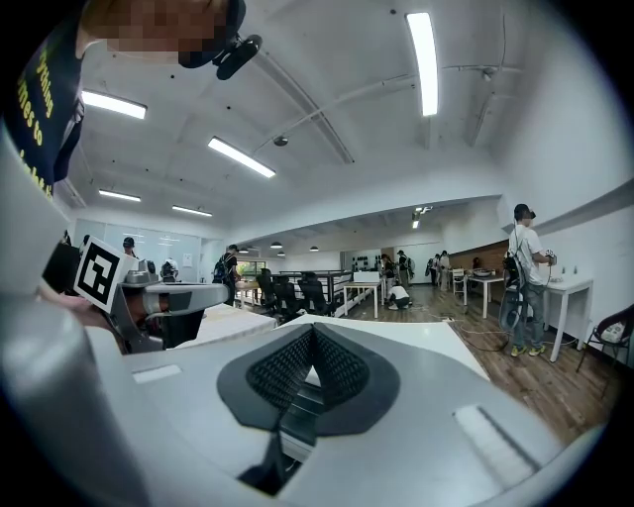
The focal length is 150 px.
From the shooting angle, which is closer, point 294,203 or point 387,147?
point 387,147

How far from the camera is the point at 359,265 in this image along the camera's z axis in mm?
5348

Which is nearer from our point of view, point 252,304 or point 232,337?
point 232,337

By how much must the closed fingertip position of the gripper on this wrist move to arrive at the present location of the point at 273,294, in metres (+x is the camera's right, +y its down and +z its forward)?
(-0.902, 0.898, 2.935)

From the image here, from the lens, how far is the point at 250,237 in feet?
15.226

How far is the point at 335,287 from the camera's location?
3.492m

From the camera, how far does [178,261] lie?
395.5 centimetres

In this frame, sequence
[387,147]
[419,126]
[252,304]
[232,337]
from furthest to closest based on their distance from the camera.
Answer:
[252,304], [387,147], [419,126], [232,337]

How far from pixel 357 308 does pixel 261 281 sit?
2.647 m

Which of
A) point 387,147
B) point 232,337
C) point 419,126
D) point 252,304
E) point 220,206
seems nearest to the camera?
point 232,337

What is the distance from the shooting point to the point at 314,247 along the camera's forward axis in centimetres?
512.4

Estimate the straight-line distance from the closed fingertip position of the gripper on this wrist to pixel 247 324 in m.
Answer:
1.125

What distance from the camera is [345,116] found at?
186.3 centimetres

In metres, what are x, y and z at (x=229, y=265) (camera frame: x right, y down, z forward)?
(-2.034, 0.368, 3.178)

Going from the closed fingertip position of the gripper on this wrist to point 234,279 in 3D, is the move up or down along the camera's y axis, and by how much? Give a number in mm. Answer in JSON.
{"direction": "down", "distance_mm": 644}

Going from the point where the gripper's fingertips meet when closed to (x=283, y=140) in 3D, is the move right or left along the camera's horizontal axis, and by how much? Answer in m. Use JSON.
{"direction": "left", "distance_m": 0.430}

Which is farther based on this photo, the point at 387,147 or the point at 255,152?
the point at 387,147

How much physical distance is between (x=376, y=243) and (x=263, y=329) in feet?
16.132

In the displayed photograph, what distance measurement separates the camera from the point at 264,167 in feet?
7.348

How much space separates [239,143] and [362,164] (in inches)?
100.67

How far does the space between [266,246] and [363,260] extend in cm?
362.1

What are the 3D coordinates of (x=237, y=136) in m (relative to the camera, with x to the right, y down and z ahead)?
(-1.499, -2.163, 2.210)

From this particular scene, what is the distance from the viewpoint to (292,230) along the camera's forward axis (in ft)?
12.349

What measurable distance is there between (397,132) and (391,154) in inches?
18.87

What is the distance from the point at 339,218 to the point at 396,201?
1181 millimetres

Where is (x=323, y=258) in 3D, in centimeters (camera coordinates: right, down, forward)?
(24.1, 30.3, 510.3)

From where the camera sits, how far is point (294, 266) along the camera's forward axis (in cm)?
526.8
